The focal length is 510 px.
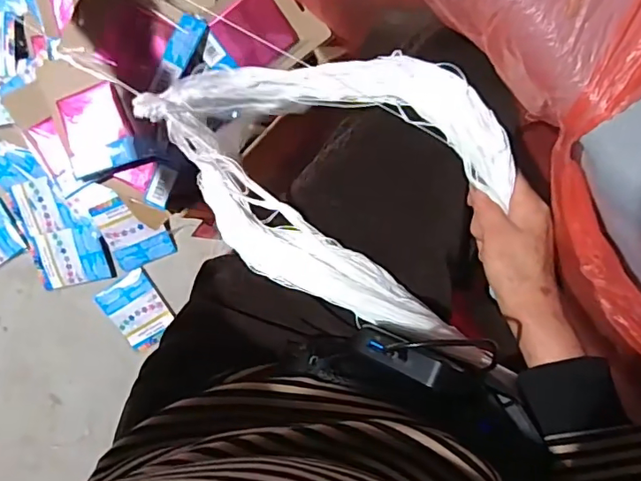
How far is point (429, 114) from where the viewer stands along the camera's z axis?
1.406 feet

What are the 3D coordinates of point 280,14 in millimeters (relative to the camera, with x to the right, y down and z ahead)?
(-49, -277, 628)

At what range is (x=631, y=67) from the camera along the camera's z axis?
0.282m

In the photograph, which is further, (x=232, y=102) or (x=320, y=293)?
(x=232, y=102)

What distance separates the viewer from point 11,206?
0.985 metres

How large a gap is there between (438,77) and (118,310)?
83.1 cm

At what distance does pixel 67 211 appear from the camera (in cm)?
98.6

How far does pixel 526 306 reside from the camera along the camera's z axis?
417 mm

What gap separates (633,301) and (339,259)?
0.219m

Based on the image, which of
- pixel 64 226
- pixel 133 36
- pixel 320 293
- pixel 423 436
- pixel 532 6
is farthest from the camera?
pixel 64 226

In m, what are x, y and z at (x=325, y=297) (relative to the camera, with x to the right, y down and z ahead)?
(0.004, 0.046, 0.418)

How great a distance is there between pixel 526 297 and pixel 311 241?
17.4cm

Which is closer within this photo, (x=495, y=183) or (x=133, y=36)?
(x=495, y=183)

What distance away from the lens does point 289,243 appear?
42.0cm

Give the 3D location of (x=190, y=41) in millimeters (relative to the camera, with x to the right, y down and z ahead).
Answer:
(-155, -237, 604)

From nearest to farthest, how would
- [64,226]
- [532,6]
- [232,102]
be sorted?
[532,6] → [232,102] → [64,226]

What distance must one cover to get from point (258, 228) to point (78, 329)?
799 millimetres

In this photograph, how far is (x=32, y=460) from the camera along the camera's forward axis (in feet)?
3.456

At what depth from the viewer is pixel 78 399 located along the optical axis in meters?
1.073

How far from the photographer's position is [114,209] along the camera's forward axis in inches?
37.68

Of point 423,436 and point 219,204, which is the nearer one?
point 423,436

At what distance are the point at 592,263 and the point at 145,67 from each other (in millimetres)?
504

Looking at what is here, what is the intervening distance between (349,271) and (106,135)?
0.469 metres
